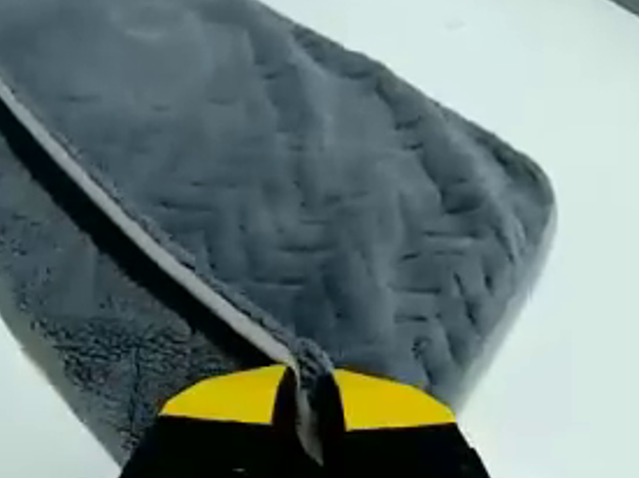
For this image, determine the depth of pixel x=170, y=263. About 150 millimeters
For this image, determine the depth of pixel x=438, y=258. About 201 millimeters
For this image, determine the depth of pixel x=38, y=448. About 125 millimeters
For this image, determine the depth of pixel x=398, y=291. About 186 millimeters
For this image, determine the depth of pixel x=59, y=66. About 225 millimeters
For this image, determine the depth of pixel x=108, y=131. About 204 millimeters
